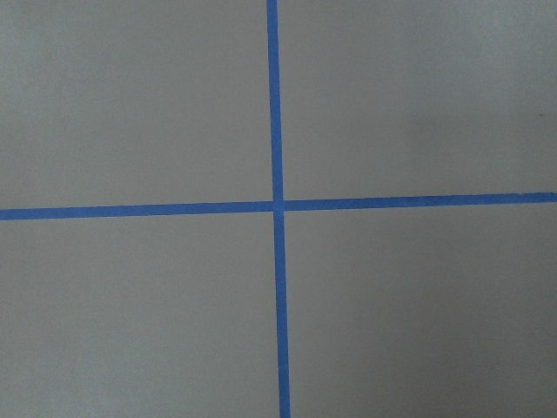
How far away does the spot at (x=252, y=139) sit from the point where this was shot?
Answer:
Close to 38.4 centimetres.
please estimate depth for the spot at (x=538, y=100)
Answer:
The camera is 39.0 centimetres from the spot at (x=538, y=100).
Please report the distance between the lens and the spot at (x=120, y=164).
Answer:
Close to 38.1 centimetres.
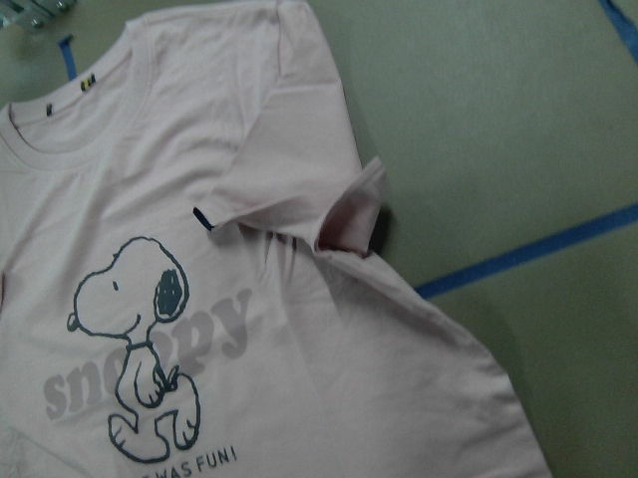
How far away does the spot at (x=371, y=174) sit from the point where this was shot?
Answer:
Close to 27.8 centimetres.
please estimate depth for the spot at (x=556, y=54)
Answer:
The camera is 28.5 centimetres from the spot at (x=556, y=54).
Please report the distance between the lens and the spot at (x=203, y=212).
Answer:
Close to 33.8 centimetres.
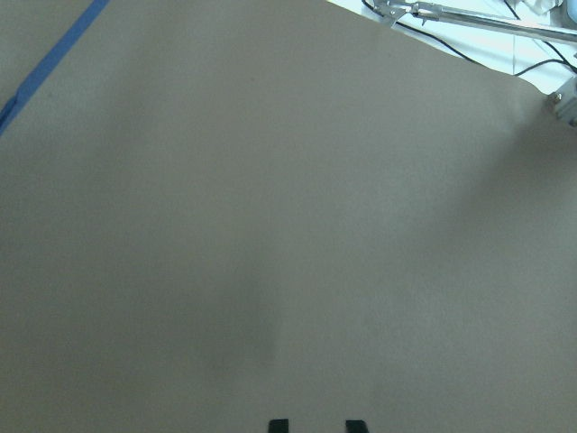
How far away does the spot at (x=241, y=283) sit from the point where this was shot?
Answer:
Close to 23.5 centimetres.
please estimate depth for the spot at (x=443, y=398)
Answer:
The camera is 23.3 centimetres from the spot at (x=443, y=398).
Please report the distance between the lens and the spot at (x=372, y=312).
Answer:
Close to 24.6 centimetres.
